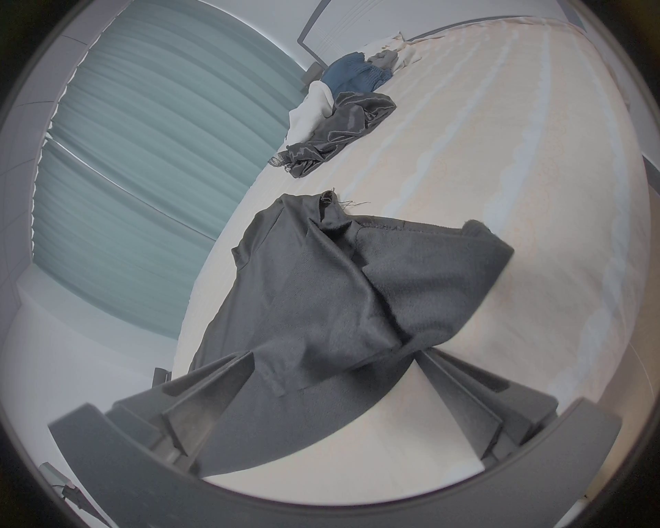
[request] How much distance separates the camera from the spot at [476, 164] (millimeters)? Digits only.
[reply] 97
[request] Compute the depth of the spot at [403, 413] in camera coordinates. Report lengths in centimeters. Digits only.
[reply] 7.2
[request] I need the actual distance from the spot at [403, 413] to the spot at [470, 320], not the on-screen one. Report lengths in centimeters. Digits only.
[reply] 5.9
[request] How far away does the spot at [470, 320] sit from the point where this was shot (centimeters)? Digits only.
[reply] 7.2
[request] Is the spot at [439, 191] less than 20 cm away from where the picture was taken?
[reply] Yep
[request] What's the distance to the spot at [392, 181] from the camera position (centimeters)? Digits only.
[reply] 15.4
